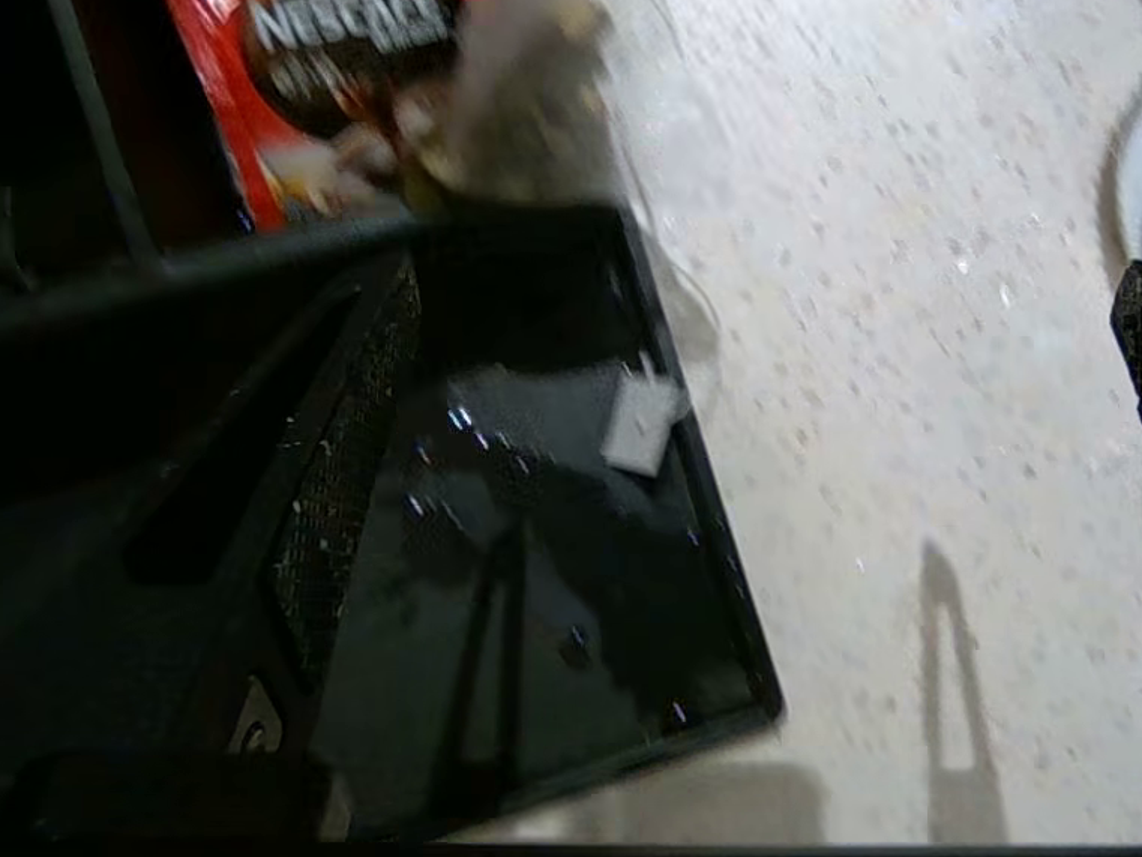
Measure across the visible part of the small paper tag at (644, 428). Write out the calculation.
Actual span ≈ 2.3 cm
Opposite edges: (632, 474), (658, 376)
Span in pixels = √((658 − 632)² + (474 − 376)²) = 101 px
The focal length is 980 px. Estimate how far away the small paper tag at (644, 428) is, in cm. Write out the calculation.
Distance from the camera = focal length × actual span / span in pixels = 980 × 2.3 / 101 = 22.3 cm
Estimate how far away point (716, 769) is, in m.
0.234
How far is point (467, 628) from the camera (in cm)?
22.6
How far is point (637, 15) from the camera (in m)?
0.163
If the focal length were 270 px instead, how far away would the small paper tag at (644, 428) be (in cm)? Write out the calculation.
Distance from the camera = focal length × actual span / span in pixels = 270 × 2.3 / 101 = 6.1 cm
